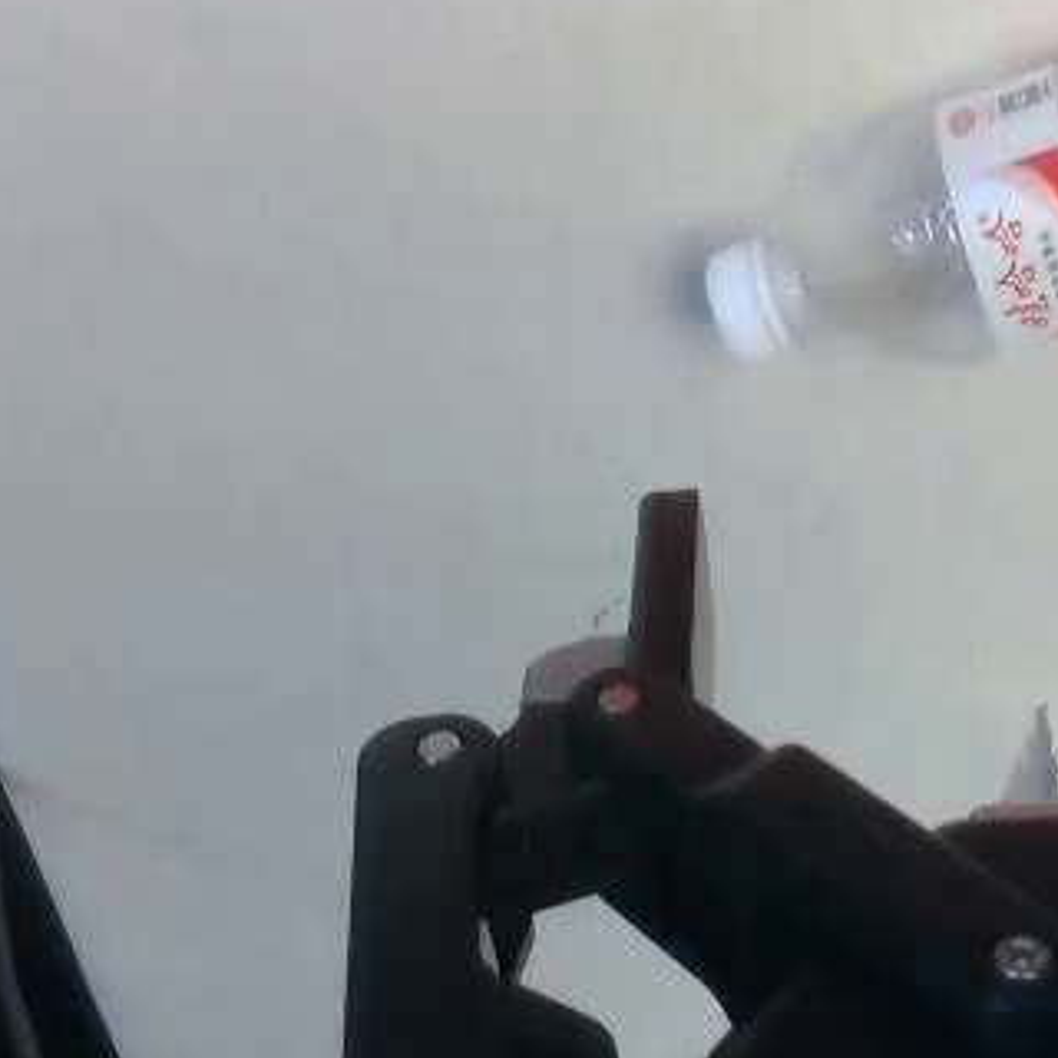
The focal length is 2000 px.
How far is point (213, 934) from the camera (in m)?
0.78
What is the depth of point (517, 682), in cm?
69.8
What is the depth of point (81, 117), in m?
0.56
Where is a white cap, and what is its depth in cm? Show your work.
Location: (748, 282)
Opposite edges: (737, 242), (774, 352)
Apparent span = sqrt((774 - 737)^2 + (352 - 242)^2) = 116 px
Actual span: about 3.1 cm
Distance from the camera = focal length * actual span / apparent span = 2000 * 3.1 / 116 = 53.4 cm
